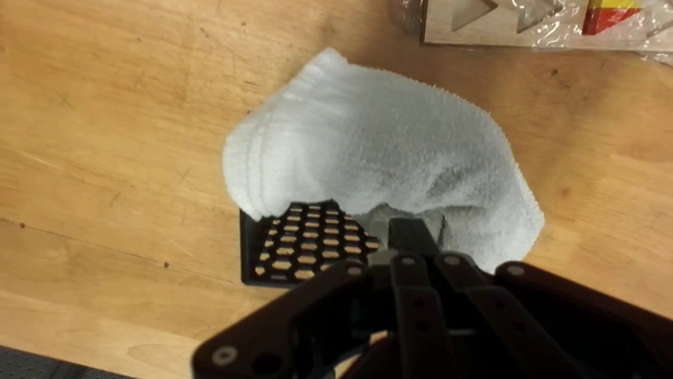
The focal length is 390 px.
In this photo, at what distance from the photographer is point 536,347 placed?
80mm

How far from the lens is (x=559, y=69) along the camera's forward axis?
0.309 meters

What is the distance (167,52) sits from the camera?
1.001ft

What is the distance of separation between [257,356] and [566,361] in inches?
2.49

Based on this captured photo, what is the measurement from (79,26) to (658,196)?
50.6 cm

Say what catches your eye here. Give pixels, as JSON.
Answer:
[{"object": "box", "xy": [252, 247]}, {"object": "cloth", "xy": [410, 141]}]

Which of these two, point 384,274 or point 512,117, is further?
point 512,117

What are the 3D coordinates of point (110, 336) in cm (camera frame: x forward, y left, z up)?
(39.8, 23.5, -14.9)

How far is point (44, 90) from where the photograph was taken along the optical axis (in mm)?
315

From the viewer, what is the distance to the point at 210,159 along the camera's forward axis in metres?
0.335

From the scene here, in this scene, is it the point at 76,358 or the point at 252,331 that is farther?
the point at 76,358

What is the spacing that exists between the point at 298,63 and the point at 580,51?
223 millimetres

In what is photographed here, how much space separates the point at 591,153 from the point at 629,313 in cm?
28.1

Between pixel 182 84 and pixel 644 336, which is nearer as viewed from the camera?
pixel 644 336

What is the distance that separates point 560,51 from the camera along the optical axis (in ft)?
0.961

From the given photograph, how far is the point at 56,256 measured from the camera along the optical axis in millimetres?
367

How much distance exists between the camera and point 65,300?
384 mm

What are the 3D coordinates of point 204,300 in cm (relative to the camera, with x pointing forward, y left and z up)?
(38.4, 13.3, -10.8)
